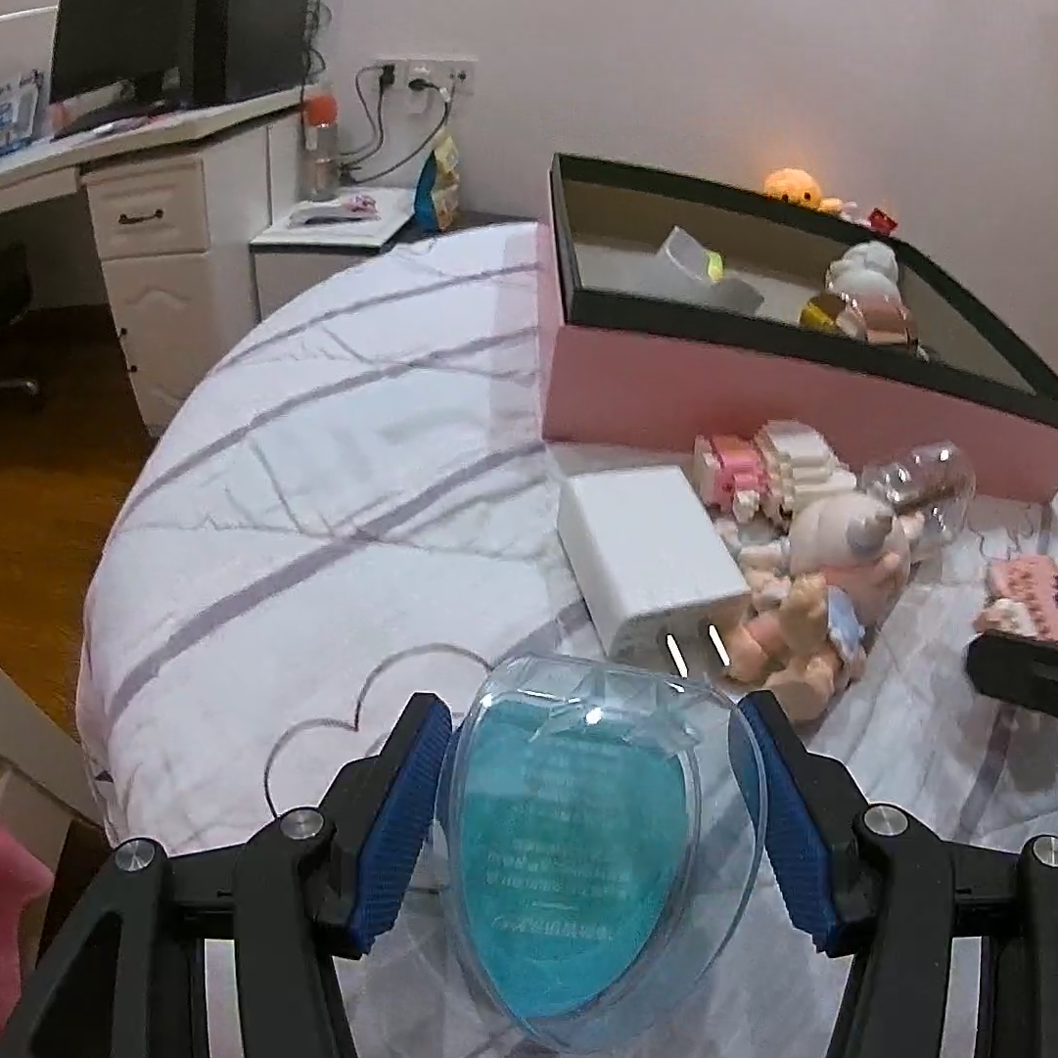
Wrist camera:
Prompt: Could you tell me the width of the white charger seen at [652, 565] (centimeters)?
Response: About 4.1 cm

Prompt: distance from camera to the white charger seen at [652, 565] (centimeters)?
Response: About 15.5 cm

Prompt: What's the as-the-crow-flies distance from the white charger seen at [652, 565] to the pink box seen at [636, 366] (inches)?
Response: About 3.1 in

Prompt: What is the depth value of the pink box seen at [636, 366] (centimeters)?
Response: About 19.7 cm

